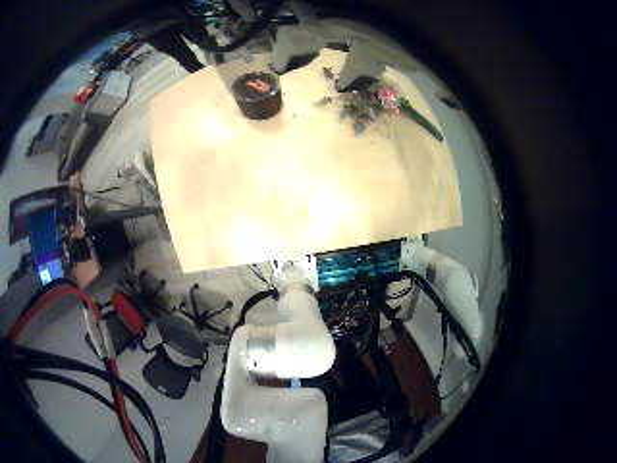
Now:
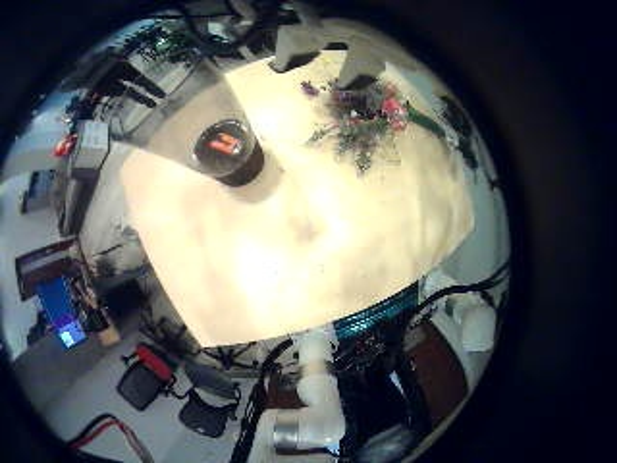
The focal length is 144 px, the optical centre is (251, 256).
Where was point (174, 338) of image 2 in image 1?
[151, 294]
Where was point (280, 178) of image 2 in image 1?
[292, 121]
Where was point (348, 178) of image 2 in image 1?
[346, 136]
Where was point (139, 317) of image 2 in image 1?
[121, 268]
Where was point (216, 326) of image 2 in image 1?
[204, 247]
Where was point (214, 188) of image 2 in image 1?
[236, 119]
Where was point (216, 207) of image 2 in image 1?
[234, 133]
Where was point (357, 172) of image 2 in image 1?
[355, 134]
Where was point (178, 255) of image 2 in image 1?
[186, 171]
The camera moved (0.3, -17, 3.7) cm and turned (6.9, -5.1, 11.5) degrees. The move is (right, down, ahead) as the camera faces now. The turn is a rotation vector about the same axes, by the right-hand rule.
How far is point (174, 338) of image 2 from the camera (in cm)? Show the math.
In image 1: (151, 294)
Lens distortion: too large to triangulate
Estimated depth ~ 155.7 cm
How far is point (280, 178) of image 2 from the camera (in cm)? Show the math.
In image 1: (292, 121)
Lens distortion: too large to triangulate
Estimated depth ~ 27.8 cm
